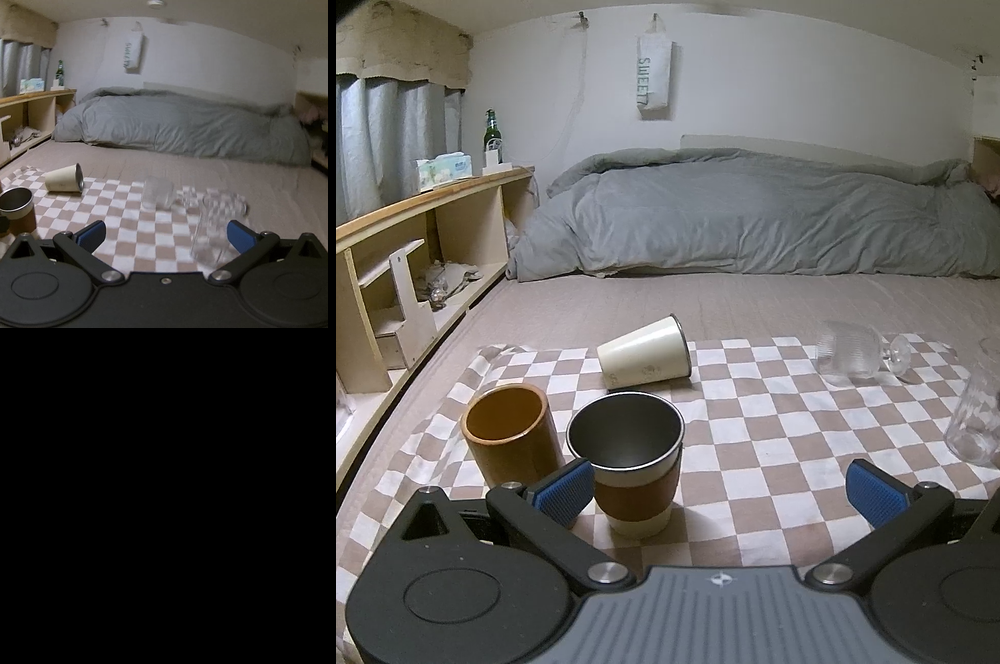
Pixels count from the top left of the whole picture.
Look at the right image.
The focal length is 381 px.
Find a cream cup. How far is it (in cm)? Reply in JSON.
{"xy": [643, 354], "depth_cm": 44.3}
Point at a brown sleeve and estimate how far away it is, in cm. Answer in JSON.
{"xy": [639, 498], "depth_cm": 25.2}
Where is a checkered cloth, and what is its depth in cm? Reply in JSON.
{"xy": [762, 444], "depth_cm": 39.8}
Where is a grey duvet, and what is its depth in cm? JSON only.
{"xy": [762, 219], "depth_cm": 107.8}
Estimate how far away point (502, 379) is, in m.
0.467
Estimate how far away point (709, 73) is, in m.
1.081
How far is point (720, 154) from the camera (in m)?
1.214
